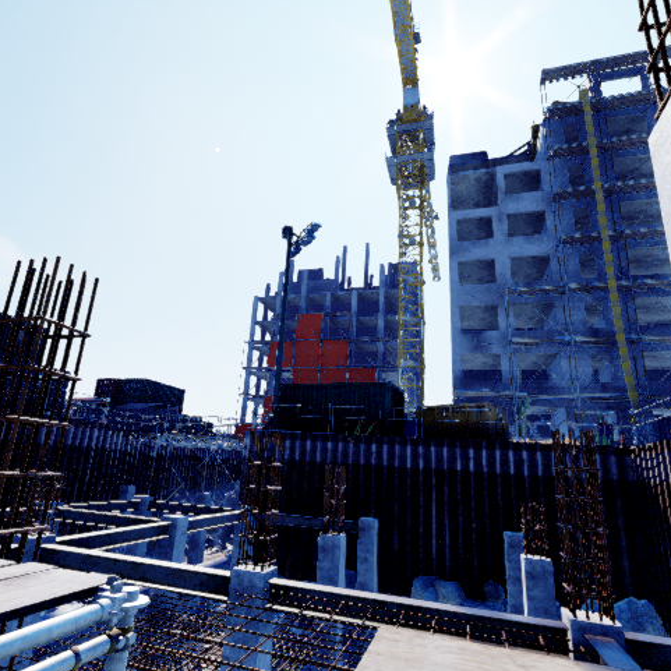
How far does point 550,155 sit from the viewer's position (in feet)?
124

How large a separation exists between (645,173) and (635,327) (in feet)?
50.8

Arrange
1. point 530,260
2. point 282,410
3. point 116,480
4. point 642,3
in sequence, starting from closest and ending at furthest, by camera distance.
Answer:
1. point 642,3
2. point 282,410
3. point 116,480
4. point 530,260

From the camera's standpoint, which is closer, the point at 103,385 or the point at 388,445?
the point at 388,445

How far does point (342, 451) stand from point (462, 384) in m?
17.7

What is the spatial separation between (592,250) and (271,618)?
120 feet

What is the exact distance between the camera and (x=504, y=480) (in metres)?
18.1

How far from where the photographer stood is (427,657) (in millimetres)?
4698

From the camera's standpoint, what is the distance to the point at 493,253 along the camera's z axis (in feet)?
122

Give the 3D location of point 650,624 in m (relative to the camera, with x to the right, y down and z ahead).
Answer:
(8.57, 7.90, 12.77)

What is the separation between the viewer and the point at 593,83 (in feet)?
128

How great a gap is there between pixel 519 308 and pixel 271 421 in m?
25.4

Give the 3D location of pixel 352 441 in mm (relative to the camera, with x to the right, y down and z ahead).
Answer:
(684, 4675, 19773)

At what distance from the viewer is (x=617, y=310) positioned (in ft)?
103

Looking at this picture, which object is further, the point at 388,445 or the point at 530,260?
the point at 530,260

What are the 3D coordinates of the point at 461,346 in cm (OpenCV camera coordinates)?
(979, 89, 3578)

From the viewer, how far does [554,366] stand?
124ft

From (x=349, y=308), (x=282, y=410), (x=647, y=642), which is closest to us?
(x=647, y=642)

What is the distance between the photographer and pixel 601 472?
17303 mm

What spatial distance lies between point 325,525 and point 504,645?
6591 mm

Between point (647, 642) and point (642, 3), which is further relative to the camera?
point (647, 642)

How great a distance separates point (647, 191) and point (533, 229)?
847 centimetres

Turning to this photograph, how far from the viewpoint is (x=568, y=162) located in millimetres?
37912
